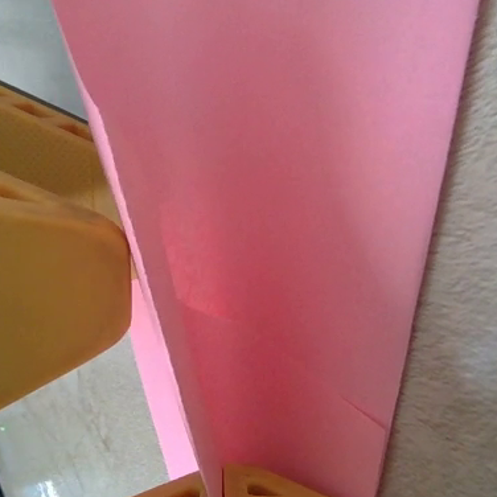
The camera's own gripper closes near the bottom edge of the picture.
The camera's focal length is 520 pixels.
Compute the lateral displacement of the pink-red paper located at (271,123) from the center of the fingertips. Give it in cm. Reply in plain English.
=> Roughly 0.7 cm to the right.
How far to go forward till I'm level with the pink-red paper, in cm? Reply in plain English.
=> Around 1.7 cm forward.
